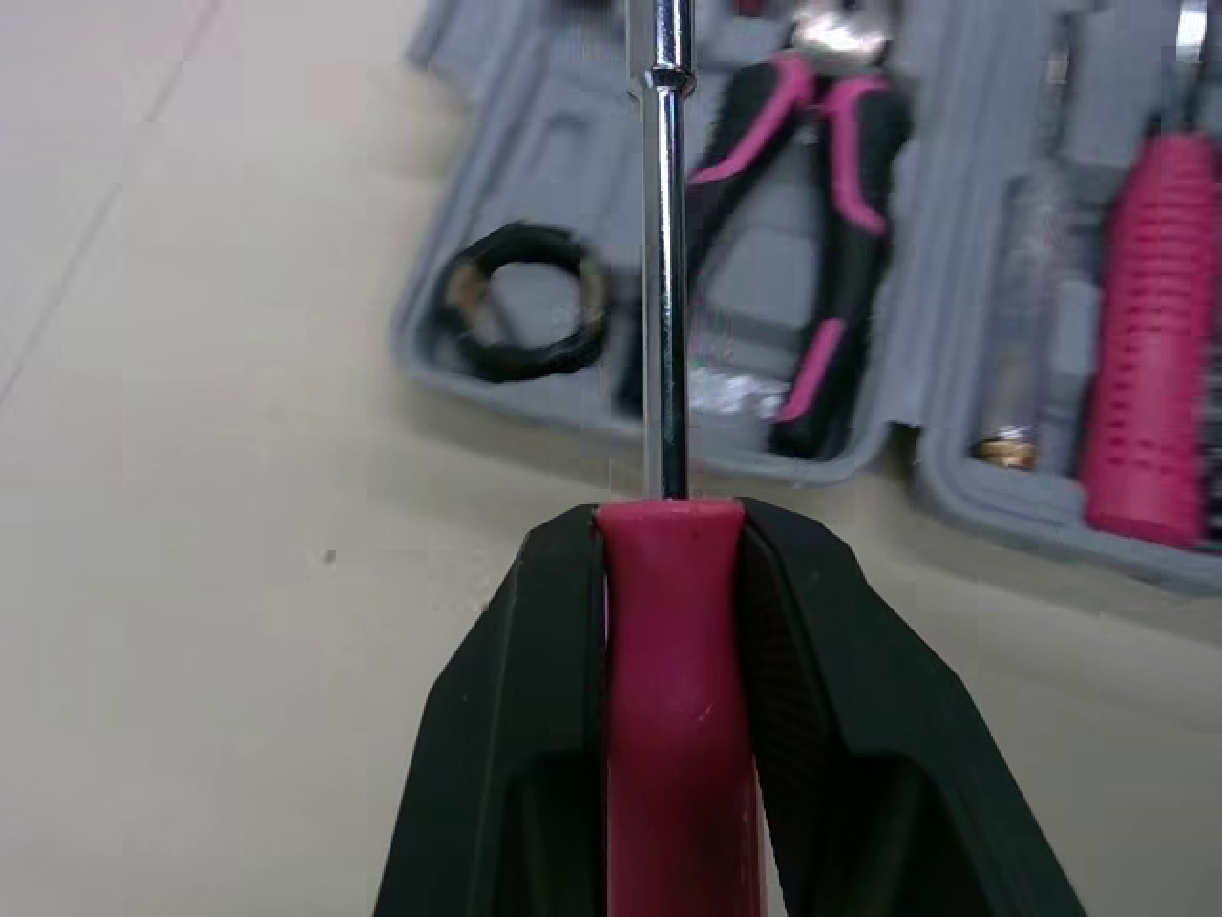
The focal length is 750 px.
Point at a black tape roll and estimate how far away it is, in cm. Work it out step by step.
Position in the image: (520, 243)
Endpoints: (434, 302), (608, 302)
Apparent size = 608 − 434 = 174 px
Real size ≈ 4.6 cm
Depth = focal length × real size ÷ apparent size = 750 × 4.6 ÷ 174 = 19.8 cm
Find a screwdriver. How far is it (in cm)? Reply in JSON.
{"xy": [1142, 469], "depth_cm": 15.8}
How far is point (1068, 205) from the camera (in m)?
0.185
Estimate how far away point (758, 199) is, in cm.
19.9
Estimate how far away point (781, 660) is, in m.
0.070
